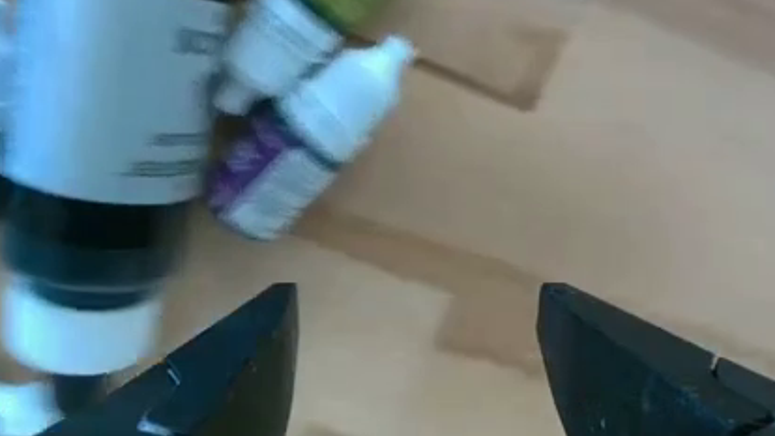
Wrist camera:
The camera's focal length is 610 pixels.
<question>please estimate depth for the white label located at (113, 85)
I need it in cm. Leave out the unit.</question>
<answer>9.9</answer>
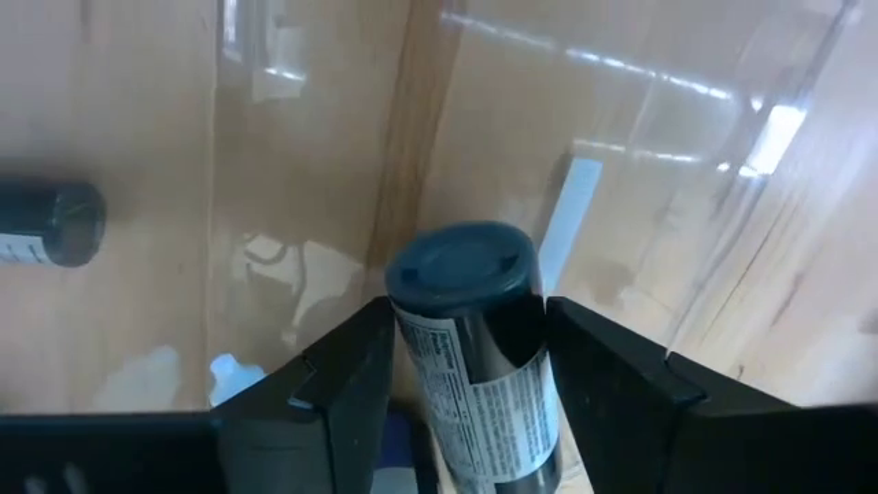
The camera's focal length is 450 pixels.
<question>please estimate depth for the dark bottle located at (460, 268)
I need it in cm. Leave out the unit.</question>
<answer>9.8</answer>
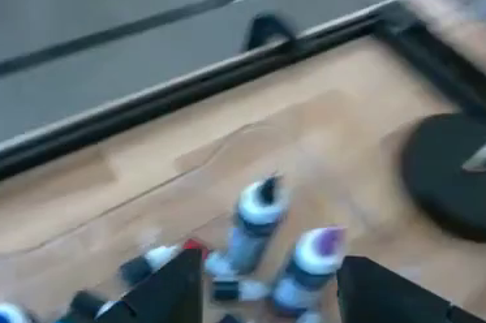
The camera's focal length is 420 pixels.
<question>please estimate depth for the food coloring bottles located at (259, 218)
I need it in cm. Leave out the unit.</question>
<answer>27.9</answer>
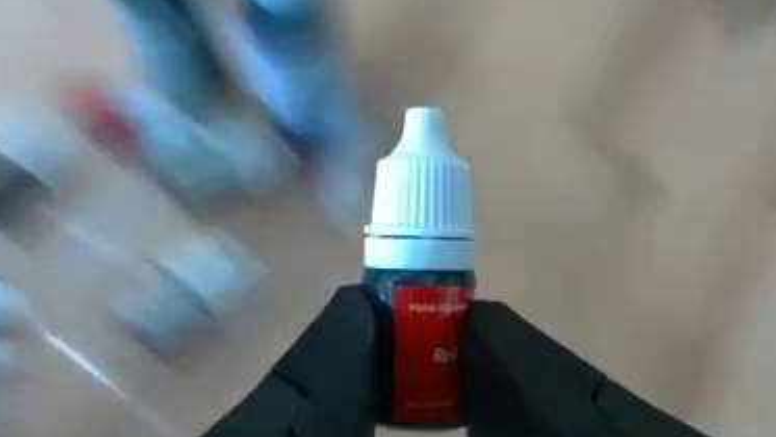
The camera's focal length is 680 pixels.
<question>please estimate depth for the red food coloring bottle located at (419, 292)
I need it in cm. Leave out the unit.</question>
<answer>9.4</answer>
